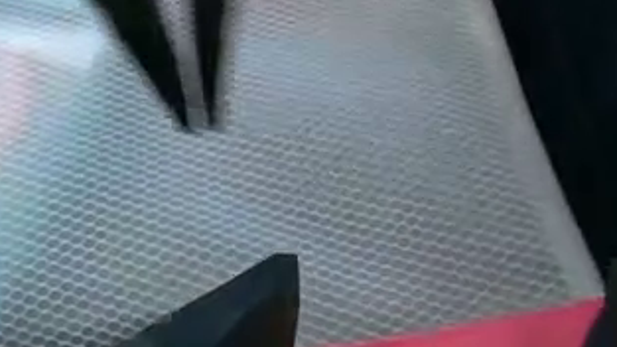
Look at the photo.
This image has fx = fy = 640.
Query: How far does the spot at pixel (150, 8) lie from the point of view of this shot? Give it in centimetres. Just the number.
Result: 14.5
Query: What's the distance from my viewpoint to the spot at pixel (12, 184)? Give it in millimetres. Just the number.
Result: 229
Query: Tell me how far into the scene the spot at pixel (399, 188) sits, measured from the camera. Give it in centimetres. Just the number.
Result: 21.2
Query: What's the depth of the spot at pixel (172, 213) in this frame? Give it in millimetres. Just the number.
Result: 219
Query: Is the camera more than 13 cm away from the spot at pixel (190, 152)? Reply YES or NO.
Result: YES.
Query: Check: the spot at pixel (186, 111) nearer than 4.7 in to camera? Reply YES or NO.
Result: NO.
